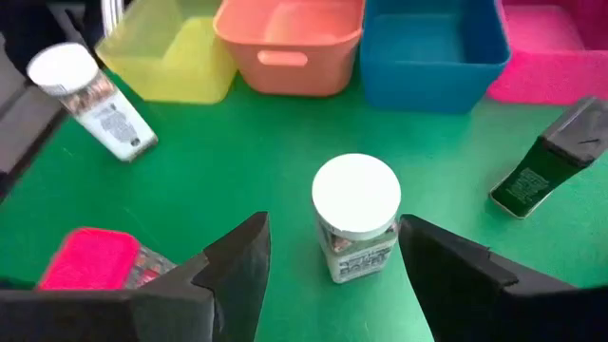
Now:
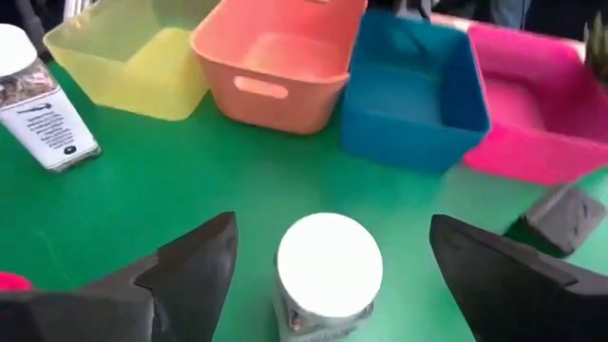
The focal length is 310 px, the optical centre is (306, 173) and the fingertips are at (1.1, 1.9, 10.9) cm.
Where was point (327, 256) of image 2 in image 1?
[353, 188]
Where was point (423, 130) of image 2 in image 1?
[441, 71]
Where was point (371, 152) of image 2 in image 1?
[394, 102]
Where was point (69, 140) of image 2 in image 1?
[133, 134]
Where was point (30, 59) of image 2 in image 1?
[94, 70]
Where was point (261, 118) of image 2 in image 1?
[288, 87]
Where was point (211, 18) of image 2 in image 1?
[228, 2]
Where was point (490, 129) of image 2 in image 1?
[510, 58]
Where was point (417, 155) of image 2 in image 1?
[439, 97]
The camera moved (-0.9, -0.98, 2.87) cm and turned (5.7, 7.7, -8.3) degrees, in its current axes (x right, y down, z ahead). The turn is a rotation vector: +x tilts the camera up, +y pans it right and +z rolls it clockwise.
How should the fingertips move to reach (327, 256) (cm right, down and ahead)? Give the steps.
Same point in image 1: (353, 188)
Lens distortion: small
Without the rotation = (353, 188) rotated by (-5.7, -7.7, 8.3) degrees = (306, 222)
Disparity in y = 222 − 256 = -34 px
Pixels from centre = 222 − 173 = 49 px
Depth = (focal length × move down − pixels from centre × move ahead) / disparity = (310 × (-0.98) − 49 × 2.87) / (-34) = (-303.8 − 140.63) / (-34) = -444.43 / (-34) = 13.1 cm
Right of the camera = (x − centre x) × depth / focal length = (327 − 306) × 13.1 / 310 = 0.9 cm
Down from the camera = (y − centre y) × depth / focal length = (256 − 173) × 13.1 / 310 = 3.5 cm
From the fingertips = (right, down, depth) − fingertips = (0.9, 3.5, 13.1) − (1.1, 1.9, 10.9) = (-0.2, 1.6, 2.2) cm
Between the fingers? no
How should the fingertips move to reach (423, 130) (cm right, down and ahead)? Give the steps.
Same point in image 1: (441, 71)
Lens distortion: small
Without the rotation = (441, 71) rotated by (-5.7, -7.7, 8.3) degrees = (401, 124)
Disparity in x = 401 − 423 = -22 px
Pixels from centre = 401 − 306 = 95 px
Depth = (focal length × move right − pixels from centre × move ahead) / disparity = (310 × (-0.9) − 95 × 2.87) / (-22) = (-279 − 272.65) / (-22) = -551.65 / (-22) = 25.1 cm
Right of the camera = (x − centre x) × depth / focal length = (423 − 306) × 25.1 / 310 = 9.5 cm
Down from the camera = (y − centre y) × depth / focal length = (130 − 173) × 25.1 / 310 = -3.5 cm
From the fingertips = (right, down, depth) − fingertips = (9.5, -3.5, 25.1) − (1.1, 1.9, 10.9) = (8.4, -5.4, 14.2) cm
Between the fingers? no
